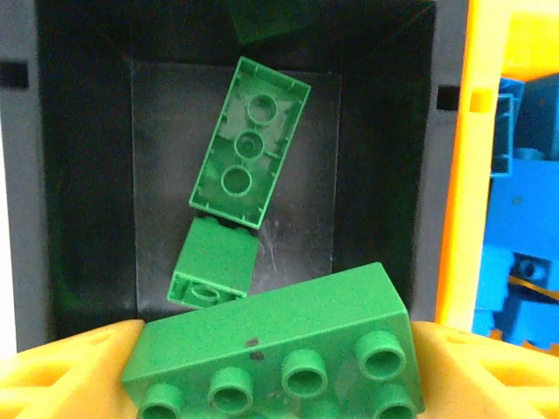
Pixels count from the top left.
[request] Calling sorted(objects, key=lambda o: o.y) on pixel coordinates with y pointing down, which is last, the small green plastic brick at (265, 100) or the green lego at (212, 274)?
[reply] The green lego.
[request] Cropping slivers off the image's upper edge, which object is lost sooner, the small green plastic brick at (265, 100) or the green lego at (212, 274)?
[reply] The small green plastic brick.
